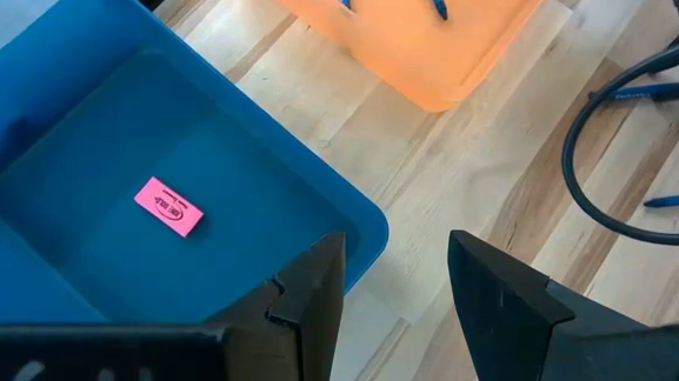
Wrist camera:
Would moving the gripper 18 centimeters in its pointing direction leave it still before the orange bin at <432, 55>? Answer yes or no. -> yes
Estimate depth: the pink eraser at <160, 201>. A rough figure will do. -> 27 centimeters
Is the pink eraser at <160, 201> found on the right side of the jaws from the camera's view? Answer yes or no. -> no
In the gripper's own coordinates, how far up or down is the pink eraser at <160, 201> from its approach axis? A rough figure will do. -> down: 5 centimeters
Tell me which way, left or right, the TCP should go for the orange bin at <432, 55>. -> right
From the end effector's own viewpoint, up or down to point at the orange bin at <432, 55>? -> up
